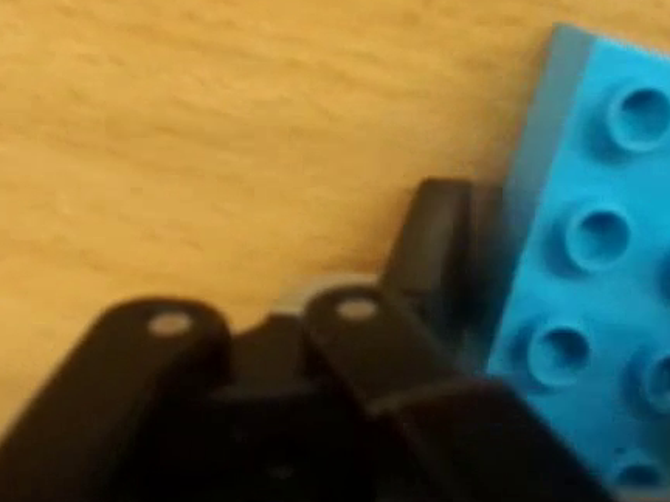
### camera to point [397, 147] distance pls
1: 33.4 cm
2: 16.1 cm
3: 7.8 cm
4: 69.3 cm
2: 16.1 cm

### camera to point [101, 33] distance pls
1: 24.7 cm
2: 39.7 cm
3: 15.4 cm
3: 15.4 cm

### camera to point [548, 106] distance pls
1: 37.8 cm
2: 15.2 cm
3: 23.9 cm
2: 15.2 cm

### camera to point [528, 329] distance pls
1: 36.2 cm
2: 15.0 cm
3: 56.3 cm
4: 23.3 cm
2: 15.0 cm

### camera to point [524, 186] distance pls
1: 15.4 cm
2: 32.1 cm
1: 15.4 cm

